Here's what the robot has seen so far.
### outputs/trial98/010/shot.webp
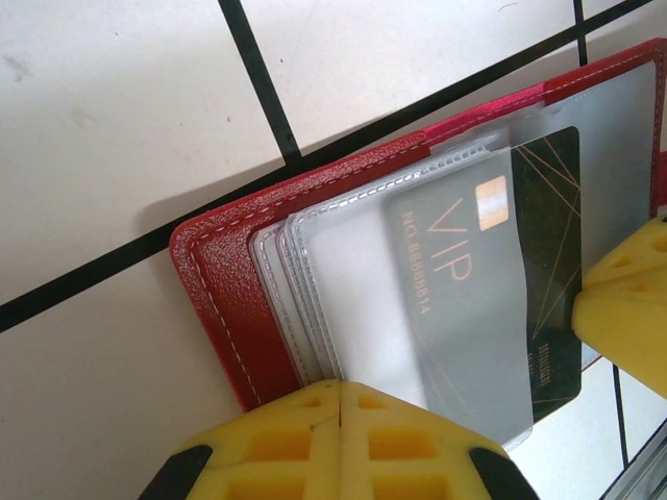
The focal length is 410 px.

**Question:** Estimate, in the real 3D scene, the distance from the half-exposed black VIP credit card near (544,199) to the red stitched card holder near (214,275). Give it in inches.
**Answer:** Best guess: 3.1 inches.

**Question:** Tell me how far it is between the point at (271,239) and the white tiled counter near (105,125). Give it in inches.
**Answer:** About 1.3 inches.

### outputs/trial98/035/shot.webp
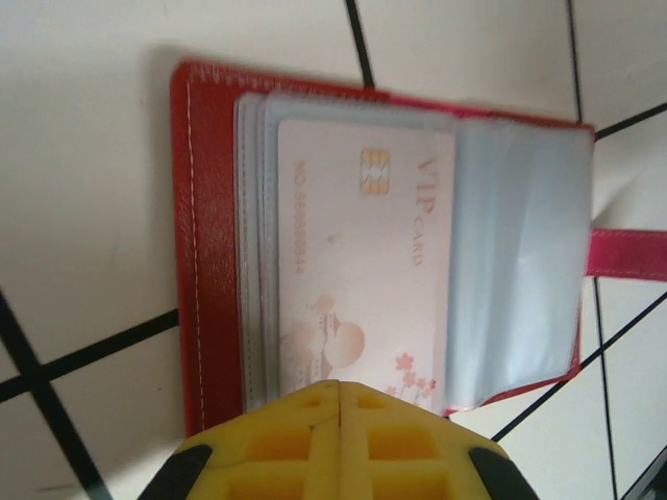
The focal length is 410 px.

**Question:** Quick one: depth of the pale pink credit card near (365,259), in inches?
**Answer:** Depth: 4.3 inches.

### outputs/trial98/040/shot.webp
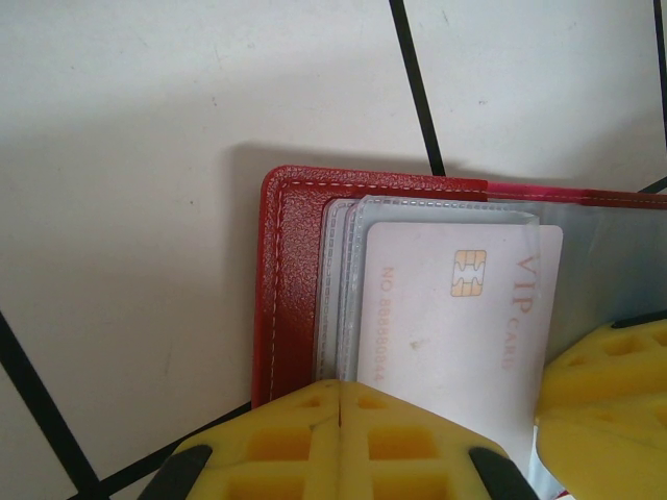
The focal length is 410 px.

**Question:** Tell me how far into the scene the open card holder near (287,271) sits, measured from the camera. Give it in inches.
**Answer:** Somewhere near 3.5 inches.

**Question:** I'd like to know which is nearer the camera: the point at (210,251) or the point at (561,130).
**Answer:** Closer: the point at (210,251)

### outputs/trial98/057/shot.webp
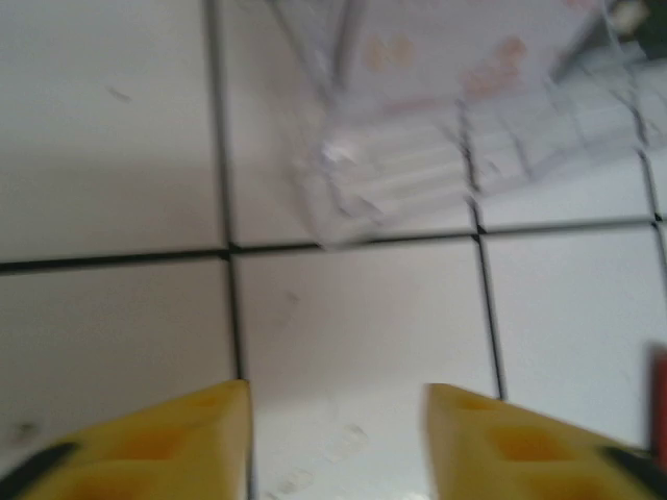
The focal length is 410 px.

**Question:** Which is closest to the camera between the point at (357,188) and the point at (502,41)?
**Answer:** The point at (357,188), I think.

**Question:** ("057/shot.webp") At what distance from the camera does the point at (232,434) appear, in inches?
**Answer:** It's about 2.9 inches away.

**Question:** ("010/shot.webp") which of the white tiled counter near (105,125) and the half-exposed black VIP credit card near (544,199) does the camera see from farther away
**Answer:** I'd go with the half-exposed black VIP credit card.

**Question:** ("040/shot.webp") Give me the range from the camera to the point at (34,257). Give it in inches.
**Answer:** Its depth is about 2.9 inches.

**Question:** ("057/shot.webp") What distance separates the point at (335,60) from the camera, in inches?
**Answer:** Close to 6.4 inches.

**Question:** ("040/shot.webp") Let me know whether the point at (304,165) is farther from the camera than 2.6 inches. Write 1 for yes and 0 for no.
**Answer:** 1

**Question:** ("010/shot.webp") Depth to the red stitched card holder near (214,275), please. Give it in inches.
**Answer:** Estimated at 3.0 inches.

